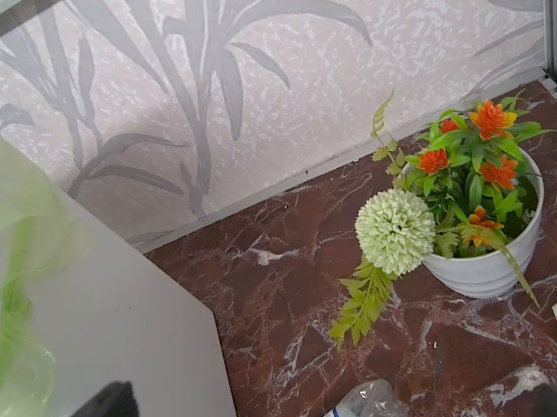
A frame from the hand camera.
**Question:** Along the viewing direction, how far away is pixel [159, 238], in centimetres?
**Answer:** 72.3 centimetres

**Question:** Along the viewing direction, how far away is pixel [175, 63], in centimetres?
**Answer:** 52.8 centimetres

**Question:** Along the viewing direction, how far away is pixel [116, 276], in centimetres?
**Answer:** 40.4 centimetres

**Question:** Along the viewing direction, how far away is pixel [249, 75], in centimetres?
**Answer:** 54.3 centimetres

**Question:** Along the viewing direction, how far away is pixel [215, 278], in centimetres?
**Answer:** 60.6 centimetres

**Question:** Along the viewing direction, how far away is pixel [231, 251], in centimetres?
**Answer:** 62.1 centimetres

